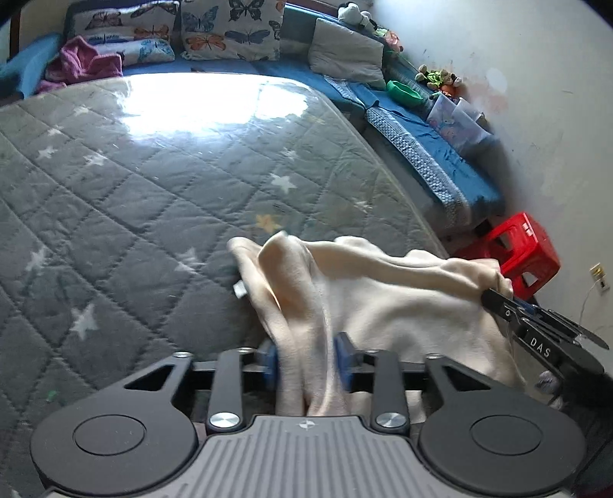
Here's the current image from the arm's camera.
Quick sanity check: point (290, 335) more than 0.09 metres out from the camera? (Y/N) Y
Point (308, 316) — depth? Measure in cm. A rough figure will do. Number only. 16
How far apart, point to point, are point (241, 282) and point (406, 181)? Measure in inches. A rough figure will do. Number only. 54
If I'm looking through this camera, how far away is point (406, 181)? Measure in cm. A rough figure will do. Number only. 135
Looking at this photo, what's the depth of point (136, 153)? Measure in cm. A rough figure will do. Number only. 23
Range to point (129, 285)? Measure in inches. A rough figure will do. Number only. 7
